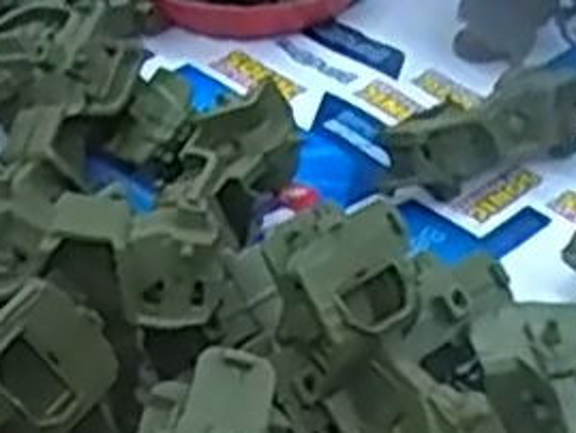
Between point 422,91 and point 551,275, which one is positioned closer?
point 551,275

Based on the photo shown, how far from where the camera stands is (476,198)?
36.75 inches

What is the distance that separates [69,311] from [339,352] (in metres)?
0.14

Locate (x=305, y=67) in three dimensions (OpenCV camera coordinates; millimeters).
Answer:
(15, -127, 1085)

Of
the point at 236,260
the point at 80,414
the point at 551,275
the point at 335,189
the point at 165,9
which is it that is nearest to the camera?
the point at 80,414

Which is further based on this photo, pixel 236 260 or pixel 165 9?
pixel 165 9

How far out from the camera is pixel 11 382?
0.66 metres

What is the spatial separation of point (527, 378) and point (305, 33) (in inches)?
19.14

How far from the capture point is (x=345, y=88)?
1.05 m

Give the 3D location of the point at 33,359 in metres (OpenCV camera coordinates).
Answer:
(-0.133, 0.075, 0.663)

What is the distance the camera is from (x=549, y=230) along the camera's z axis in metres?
0.90

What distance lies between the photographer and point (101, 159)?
0.92m

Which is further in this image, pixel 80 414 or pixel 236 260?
pixel 236 260

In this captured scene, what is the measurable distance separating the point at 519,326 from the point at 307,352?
12.6 cm

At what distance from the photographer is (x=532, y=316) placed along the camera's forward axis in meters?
0.73

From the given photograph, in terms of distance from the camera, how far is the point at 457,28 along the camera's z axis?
3.581 ft

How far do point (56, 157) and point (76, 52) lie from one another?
7.8 cm

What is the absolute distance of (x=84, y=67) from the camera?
0.89 m

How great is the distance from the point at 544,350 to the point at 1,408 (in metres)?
0.30

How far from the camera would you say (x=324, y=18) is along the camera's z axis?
1.11 metres

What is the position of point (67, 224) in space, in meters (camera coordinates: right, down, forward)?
(-0.120, 0.004, 0.687)

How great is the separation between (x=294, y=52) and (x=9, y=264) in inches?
18.83

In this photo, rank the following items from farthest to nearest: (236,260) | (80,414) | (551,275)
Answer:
(551,275) → (236,260) → (80,414)
